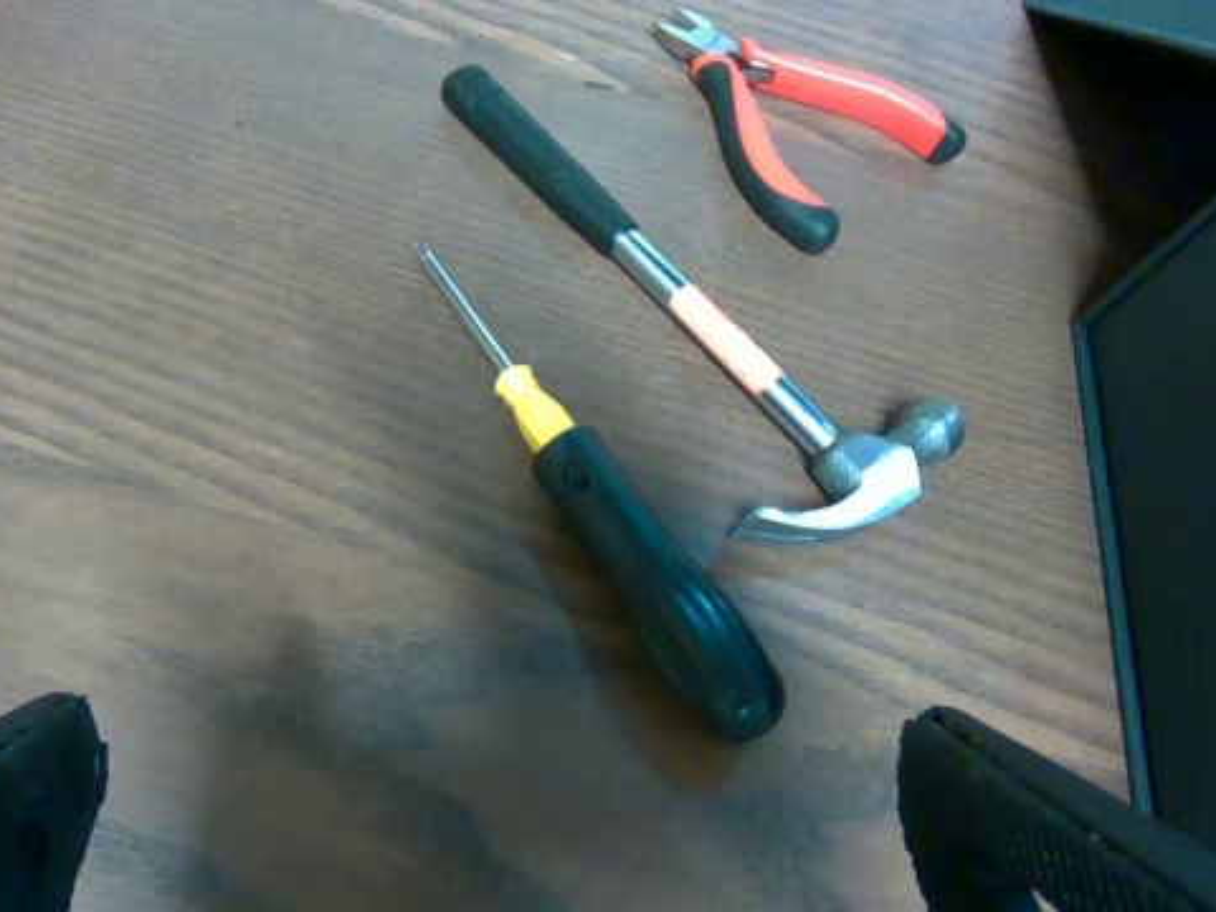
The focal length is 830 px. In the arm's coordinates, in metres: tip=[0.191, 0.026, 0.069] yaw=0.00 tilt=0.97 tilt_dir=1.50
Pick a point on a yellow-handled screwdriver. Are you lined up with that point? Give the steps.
Yellow-handled screwdriver: at (682, 611)
Going straight down, the gripper lands at: (459, 817)
Gap right in the picture ≈ 0.044 m
Gap up in the picture ≈ 0.038 m
Picture right, in the arm's axes = (cos(yaw), sin(yaw)) = (cos(0.00), sin(0.00)) = (1.000, 0.000)
Picture up, in the arm's axes = (-sin(yaw), cos(yaw)) = (0.000, 1.000)
Move = gap right · picture right + gap up · picture up = 0.044 · (1.000, 0.000) + 0.038 · (0.000, 1.000) = (0.044, 0.038) m
Target = tip + move = (0.191, 0.026) + (0.044, 0.038) = (0.235, 0.064) m
Length of the move = √(0.044² + 0.038²) = 0.058 m
Lined up (within 0.02 m)? 0.058 ≥ 0.02, so no
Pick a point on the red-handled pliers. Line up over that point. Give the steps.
Red-handled pliers: at (733, 64)
Going straight down, the gripper lands at: (459, 817)
Gap right in the picture ≈ 0.082 m
Gap up in the picture ≈ 0.227 m
Picture right, in the arm's axes = (cos(yaw), sin(yaw)) = (cos(0.00), sin(0.00)) = (1.000, 0.000)
Picture up, in the arm's axes = (-sin(yaw), cos(yaw)) = (0.000, 1.000)
Move = gap right · picture right + gap up · picture up = 0.082 · (1.000, 0.000) + 0.227 · (0.000, 1.000) = (0.082, 0.227) m
Target = tip + move = (0.191, 0.026) + (0.082, 0.227) = (0.273, 0.253) m
Length of the move = √(0.082² + 0.227²) = 0.241 m
Lined up before moving (within 0.02 m)? 0.241 ≥ 0.02, so no
